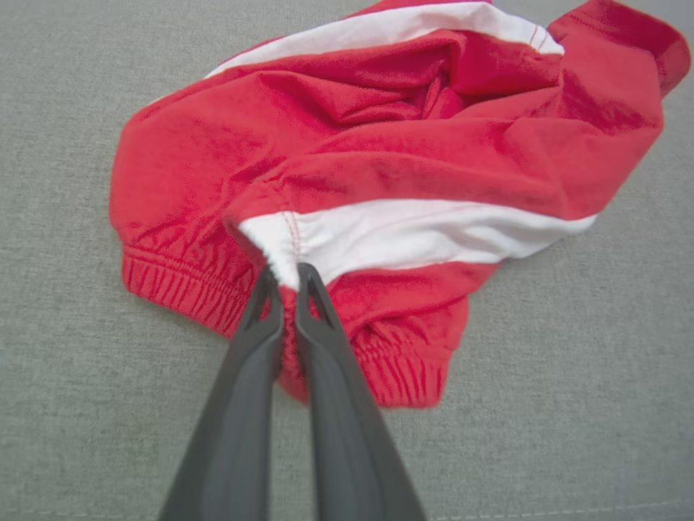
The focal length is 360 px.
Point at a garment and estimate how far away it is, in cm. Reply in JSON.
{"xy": [423, 136], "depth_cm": 14.0}
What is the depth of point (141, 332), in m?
0.143
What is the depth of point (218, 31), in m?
0.243
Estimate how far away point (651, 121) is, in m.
0.169
